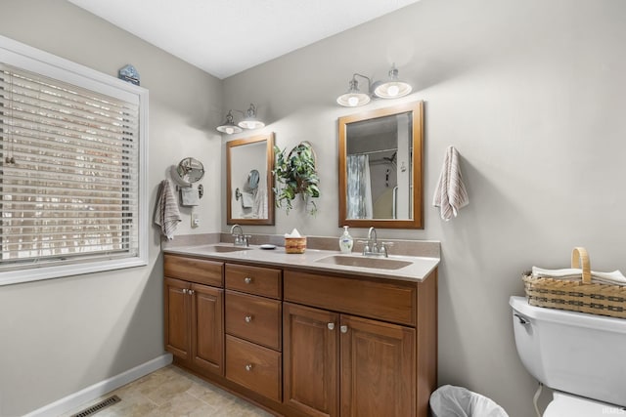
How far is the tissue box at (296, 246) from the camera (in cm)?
204.7
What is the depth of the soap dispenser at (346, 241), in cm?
196.0
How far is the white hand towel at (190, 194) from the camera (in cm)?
244.8
